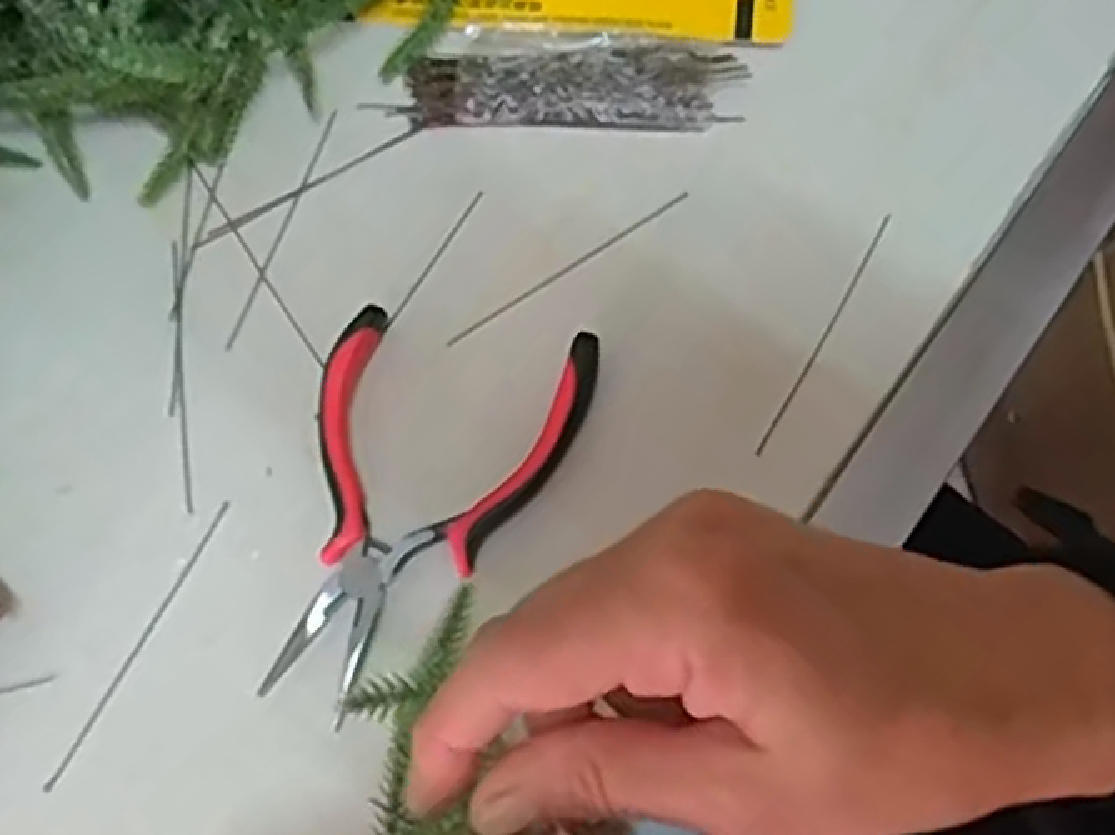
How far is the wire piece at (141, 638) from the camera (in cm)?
35.9
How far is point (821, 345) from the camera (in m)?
0.38
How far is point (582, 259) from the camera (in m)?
0.40
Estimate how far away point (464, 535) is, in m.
0.35
